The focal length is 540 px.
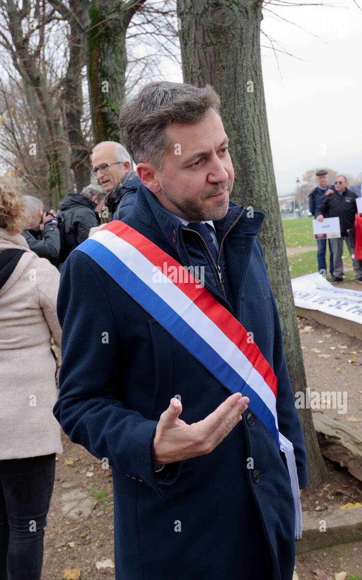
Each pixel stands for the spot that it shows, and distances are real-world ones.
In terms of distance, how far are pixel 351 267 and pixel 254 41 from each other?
11.0 meters

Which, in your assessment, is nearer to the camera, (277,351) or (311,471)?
(277,351)

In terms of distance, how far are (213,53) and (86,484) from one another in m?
3.56

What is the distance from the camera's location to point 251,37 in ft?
11.0

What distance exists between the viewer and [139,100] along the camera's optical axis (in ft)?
5.86

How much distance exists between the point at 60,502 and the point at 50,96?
1149 centimetres

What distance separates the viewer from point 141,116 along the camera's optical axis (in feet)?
5.76

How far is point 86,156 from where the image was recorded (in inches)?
505

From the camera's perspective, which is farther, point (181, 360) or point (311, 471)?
point (311, 471)

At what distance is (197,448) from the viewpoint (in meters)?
1.42

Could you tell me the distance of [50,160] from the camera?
1349 centimetres

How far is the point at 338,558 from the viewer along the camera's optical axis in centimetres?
330

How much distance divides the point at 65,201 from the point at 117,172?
2367mm

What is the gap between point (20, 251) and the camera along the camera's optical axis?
271cm

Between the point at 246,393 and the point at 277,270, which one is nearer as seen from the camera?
the point at 246,393

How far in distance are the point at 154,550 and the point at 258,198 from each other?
238 cm

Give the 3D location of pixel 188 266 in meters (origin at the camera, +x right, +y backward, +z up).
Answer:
(0.03, -1.76, 0.08)

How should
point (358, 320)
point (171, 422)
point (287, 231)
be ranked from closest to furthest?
1. point (171, 422)
2. point (358, 320)
3. point (287, 231)

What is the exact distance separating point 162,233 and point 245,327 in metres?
0.43

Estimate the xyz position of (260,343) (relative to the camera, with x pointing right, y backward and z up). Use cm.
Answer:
(28, -191, -19)

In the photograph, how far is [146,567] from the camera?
5.64 ft

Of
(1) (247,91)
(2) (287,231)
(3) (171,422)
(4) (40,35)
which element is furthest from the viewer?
(2) (287,231)

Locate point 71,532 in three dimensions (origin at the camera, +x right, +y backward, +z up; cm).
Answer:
(-81, -397, -180)
